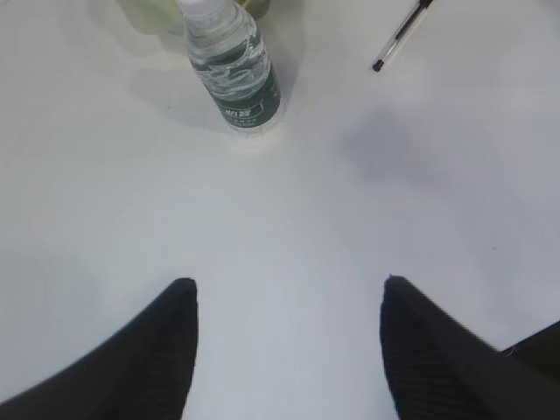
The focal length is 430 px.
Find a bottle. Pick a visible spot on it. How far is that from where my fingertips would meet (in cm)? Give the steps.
Where the fingertips would meet: pixel (288, 309), depth ≈ 12.0 cm
Bottle: pixel (230, 60), depth ≈ 30.5 cm
Ahead = object depth − fingertip depth = 30.5 − 12.0 = 18.5 cm
Right of the fingertips ≈ -3.8 cm
Down from the fingertips ≈ -12.7 cm
Straight-line distance = √(ahead² + right² + down²) = √(18.5² + (-3.8)² + (-12.7)²) = 22.8 cm
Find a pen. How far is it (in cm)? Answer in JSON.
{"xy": [413, 21], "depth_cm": 43.1}
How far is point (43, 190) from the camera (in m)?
0.443
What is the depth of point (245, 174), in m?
0.415
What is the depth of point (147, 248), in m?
0.411
